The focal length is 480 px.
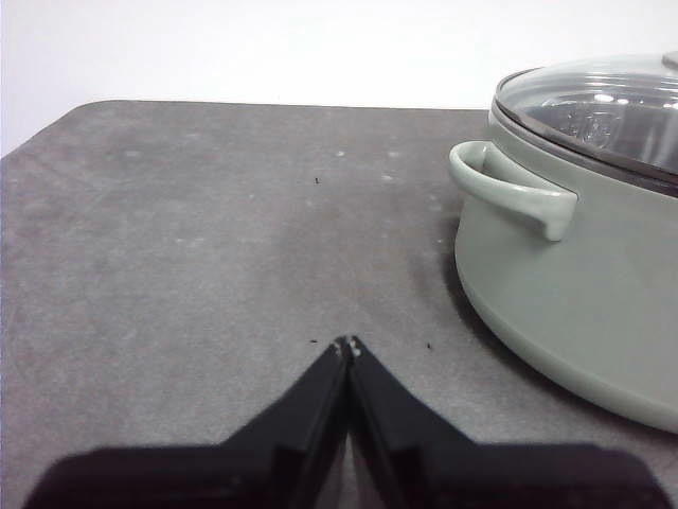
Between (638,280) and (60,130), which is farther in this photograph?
(60,130)

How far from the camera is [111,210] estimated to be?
439 millimetres

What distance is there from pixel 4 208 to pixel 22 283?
5.34 inches

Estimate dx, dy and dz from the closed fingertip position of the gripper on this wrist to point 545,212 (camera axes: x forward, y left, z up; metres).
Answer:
(0.085, -0.090, 0.046)

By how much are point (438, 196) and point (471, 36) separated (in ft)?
1.154

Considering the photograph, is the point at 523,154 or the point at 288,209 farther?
the point at 288,209

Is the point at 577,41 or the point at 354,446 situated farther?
the point at 577,41

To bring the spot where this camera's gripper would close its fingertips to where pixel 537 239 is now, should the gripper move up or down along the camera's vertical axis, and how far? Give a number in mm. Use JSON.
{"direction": "up", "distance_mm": 35}

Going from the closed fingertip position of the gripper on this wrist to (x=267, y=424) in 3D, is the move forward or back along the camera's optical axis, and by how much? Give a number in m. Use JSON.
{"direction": "back", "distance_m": 0.048}

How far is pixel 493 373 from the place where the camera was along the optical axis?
0.288 meters

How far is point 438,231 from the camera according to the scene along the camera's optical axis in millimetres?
428

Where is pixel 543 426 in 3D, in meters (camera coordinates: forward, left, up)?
(0.256, -0.104, -0.091)

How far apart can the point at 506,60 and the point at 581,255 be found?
601mm

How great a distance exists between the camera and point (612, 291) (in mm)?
216

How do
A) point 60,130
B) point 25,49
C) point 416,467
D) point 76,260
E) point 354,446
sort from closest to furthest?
point 416,467 < point 354,446 < point 76,260 < point 60,130 < point 25,49

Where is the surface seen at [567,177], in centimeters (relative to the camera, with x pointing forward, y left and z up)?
(21.8, -9.9, 3.5)

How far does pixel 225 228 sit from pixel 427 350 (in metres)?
0.213

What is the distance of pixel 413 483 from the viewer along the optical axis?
6.0cm

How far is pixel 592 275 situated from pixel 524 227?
38 mm

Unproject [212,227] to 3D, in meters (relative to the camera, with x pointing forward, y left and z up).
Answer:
(0.420, 0.117, 0.024)

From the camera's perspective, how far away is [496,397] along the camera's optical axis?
273mm

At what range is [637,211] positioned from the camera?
0.651 ft

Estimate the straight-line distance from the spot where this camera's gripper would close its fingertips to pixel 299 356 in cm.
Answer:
16.6

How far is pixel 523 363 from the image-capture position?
29.5 cm

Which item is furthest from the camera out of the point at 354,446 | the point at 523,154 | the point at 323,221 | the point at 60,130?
the point at 60,130

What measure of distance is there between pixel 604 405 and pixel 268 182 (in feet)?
1.201

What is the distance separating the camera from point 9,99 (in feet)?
2.328
